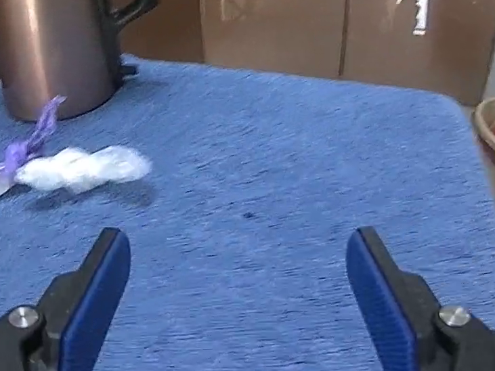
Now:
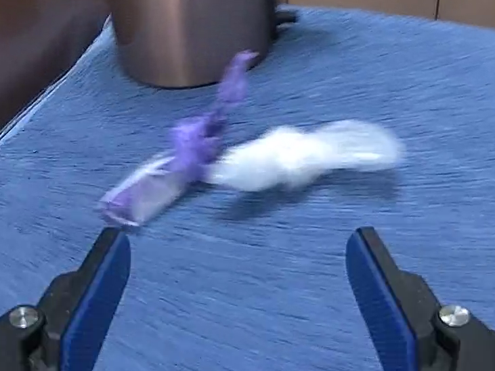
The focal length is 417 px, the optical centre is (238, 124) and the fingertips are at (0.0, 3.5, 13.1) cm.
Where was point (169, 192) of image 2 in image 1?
[0, 189]
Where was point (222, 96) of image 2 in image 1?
[39, 127]
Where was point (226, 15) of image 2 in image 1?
[76, 69]
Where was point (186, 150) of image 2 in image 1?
[12, 161]
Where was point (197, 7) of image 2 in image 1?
[54, 62]
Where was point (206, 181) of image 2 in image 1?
[21, 183]
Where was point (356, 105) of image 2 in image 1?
[152, 139]
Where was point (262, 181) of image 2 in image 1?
[51, 184]
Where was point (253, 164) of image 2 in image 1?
[44, 172]
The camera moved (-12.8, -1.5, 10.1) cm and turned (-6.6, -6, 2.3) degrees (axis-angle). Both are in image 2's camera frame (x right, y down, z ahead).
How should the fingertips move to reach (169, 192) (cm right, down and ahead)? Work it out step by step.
Match in image 1: (0, 189)
Lens distortion: too large to triangulate
Depth by eye: about 24.0 cm
Right of the camera = (x - centre x) * depth / focal length = (169 - 238) * 24.0 / 417 = -4.0 cm
Down from the camera = (y - centre y) * depth / focal length = (192 - 124) * 24.0 / 417 = 3.9 cm
From the fingertips = (right, down, depth) - fingertips = (-4.0, 3.9, 24.0) - (0.0, 3.5, 13.1) = (-4.0, 0.4, 10.9) cm
Is that point where the fingertips would close? no
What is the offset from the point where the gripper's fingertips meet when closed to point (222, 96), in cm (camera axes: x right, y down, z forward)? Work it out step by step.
Match in image 1: (39, 127)
Lens distortion: too large to triangulate
Depth by eye: about 25.1 cm
Right of the camera = (x - centre x) * depth / focal length = (222 - 238) * 25.1 / 417 = -1.0 cm
Down from the camera = (y - centre y) * depth / focal length = (96 - 124) * 25.1 / 417 = -1.7 cm
From the fingertips = (right, down, depth) - fingertips = (-1.0, -1.7, 25.1) - (0.0, 3.5, 13.1) = (-1.0, -5.2, 12.0) cm
Is that point where the fingertips would close? no
